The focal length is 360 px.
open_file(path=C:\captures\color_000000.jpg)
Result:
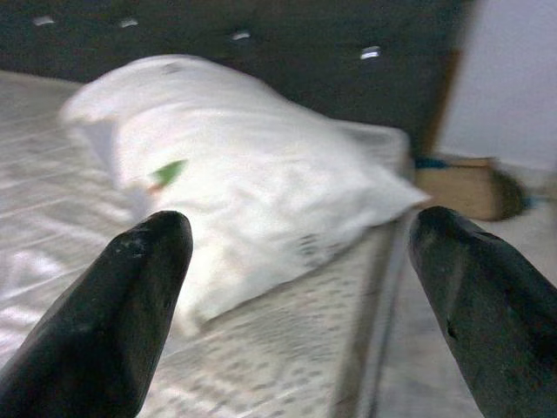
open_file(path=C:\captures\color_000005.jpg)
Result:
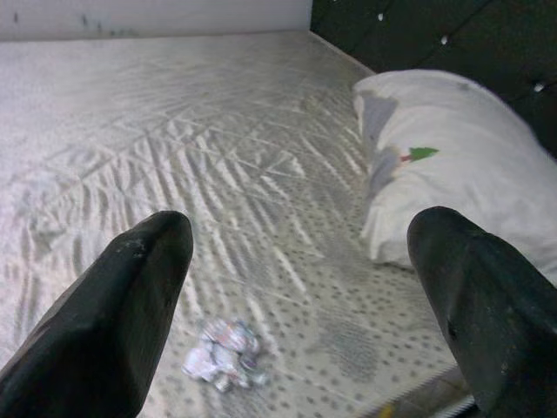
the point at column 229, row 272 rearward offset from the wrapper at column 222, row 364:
13 centimeters
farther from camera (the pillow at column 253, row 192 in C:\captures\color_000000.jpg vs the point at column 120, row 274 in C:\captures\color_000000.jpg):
the pillow at column 253, row 192 in C:\captures\color_000000.jpg
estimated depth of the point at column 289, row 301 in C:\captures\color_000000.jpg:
47 centimeters
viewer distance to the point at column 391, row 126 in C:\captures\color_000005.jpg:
68 centimeters
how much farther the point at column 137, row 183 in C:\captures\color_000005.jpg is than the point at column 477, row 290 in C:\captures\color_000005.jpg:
59 centimeters
